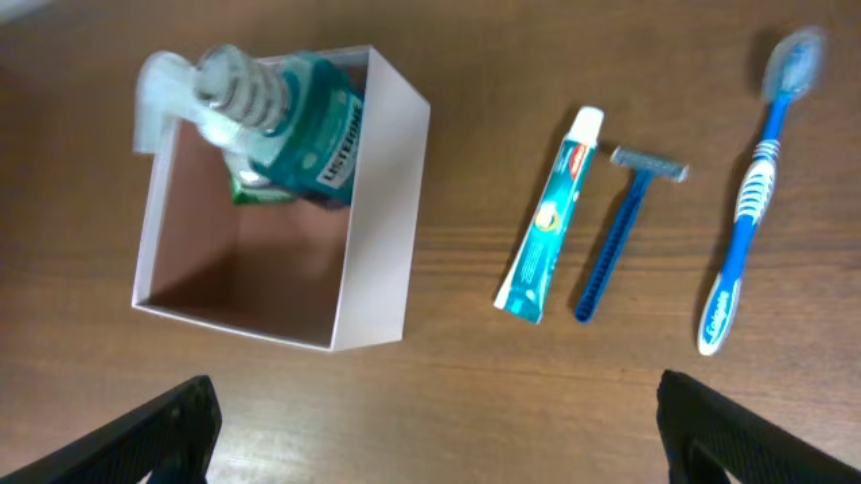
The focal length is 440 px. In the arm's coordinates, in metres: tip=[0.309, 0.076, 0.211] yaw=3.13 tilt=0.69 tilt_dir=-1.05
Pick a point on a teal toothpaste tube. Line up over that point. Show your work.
Teal toothpaste tube: pixel (525, 289)
Where the gripper would land: (555, 338)
Error right in the image ≈ -0.017 m
Error up in the image ≈ 0.034 m
Image right, in the arm's axes = (cos(yaw), sin(yaw)) = (cos(3.13), sin(3.13)) = (-1.000, 0.012)
Image up, in the arm's axes = (-sin(yaw), cos(yaw)) = (-0.012, -1.000)
Move = error right * image right + error up * image up = -0.017 * (-1.000, 0.012) + 0.034 * (-0.012, -1.000) = (0.017, -0.034) m
New position = tip + move = (0.309, 0.076) + (0.017, -0.034) = (0.326, 0.042) m
Distance to move = sqrt(0.017^2 + (-0.034)^2) = 0.038 m
Lined up before moving (within 0.02 m)? 0.038 >= 0.02, so no
